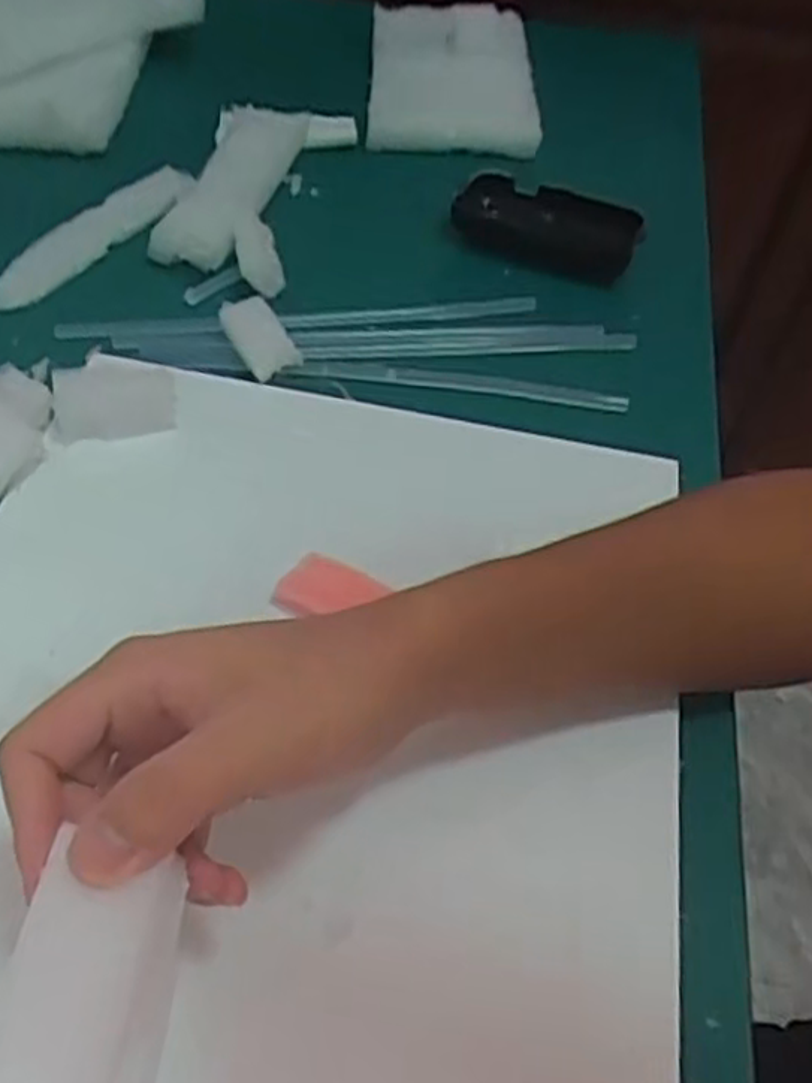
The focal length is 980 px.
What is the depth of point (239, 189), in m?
0.61
